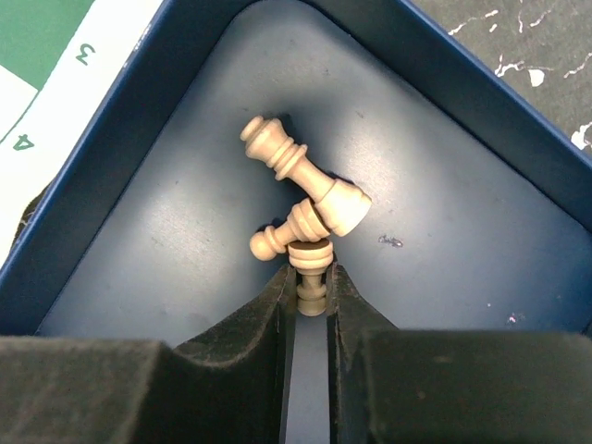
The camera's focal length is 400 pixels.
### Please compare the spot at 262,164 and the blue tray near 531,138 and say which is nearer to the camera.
The blue tray near 531,138 sits closer.

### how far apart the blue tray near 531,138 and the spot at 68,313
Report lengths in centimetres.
~16.9 cm

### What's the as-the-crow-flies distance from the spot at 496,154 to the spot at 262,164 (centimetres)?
Close to 8.6 cm.

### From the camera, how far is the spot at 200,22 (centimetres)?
The spot at 200,22 sits about 10.9 cm away.

